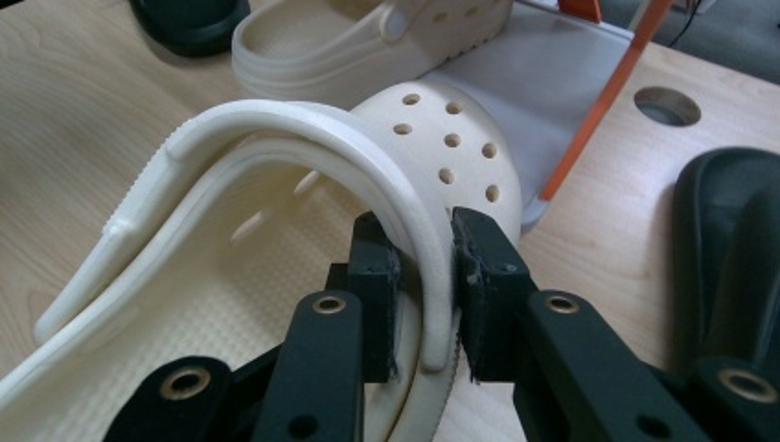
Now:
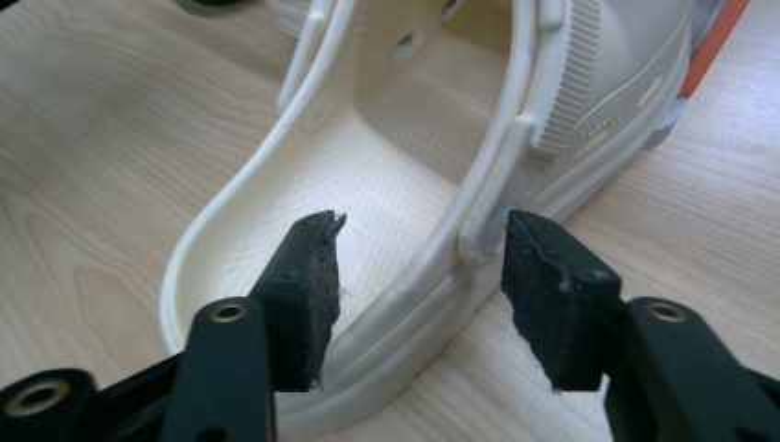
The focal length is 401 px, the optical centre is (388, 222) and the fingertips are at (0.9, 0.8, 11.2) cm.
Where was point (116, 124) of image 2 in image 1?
[80, 158]
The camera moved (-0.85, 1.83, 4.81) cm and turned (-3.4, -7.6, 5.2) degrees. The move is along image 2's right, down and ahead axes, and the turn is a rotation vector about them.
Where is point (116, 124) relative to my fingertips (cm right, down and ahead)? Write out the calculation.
Match in image 1: (80, 158)
Lens distortion: small
Without the rotation = (80, 158) rotated by (3.4, 7.6, -5.2) degrees = (150, 164)
Shift in y = 164 − 124 = 40 px
Pixels from centre = 164 − 222 = -58 px
Depth = (focal length × move down − pixels from centre × move ahead) ÷ shift = (401 × 1.83 − (-58) × 4.81) ÷ 40 = (733.83 − (-278.98)) ÷ 40 = 1012.81 ÷ 40 = 25.3 cm
Right of the camera ≈ -17.4 cm
Down from the camera ≈ -6.2 cm
Offset = (right, down, depth) − fingertips = (-17.4, -6.2, 25.3) − (0.9, 0.8, 11.2) = (-18.3, -7.0, 14.1) cm
Would the fingertips close on that exact spot? no
